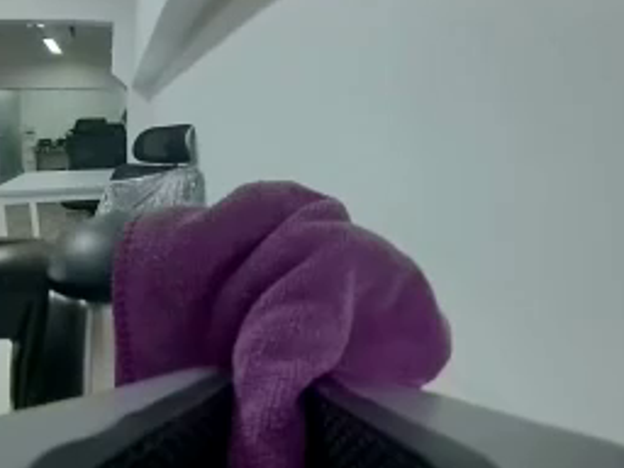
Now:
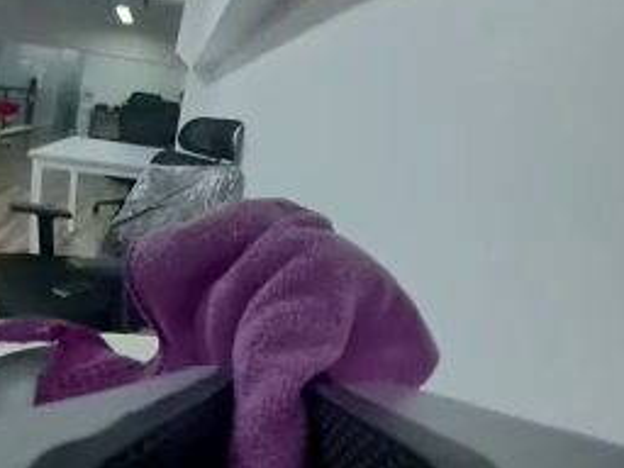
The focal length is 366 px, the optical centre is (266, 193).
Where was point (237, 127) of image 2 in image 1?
[188, 130]
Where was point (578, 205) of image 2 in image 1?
[455, 104]
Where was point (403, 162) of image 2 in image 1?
[333, 114]
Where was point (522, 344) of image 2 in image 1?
[443, 214]
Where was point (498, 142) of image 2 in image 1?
[395, 78]
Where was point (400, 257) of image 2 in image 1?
[346, 187]
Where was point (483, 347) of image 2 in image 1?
[419, 228]
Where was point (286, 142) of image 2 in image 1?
[235, 129]
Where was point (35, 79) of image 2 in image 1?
out of view
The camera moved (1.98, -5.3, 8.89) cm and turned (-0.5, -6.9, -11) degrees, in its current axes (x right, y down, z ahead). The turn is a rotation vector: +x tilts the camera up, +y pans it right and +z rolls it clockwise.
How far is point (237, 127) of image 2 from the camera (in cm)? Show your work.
In image 1: (188, 130)
Lens distortion: small
Without the rotation = (188, 130) rotated by (0.5, 6.9, 11) degrees = (246, 118)
Shift in x = 246 - 237 = 9 px, too small to triangulate
Estimated depth ≈ 119.8 cm
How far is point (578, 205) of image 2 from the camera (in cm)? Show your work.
In image 1: (455, 104)
Lens distortion: too large to triangulate
Estimated depth ≈ 19.0 cm
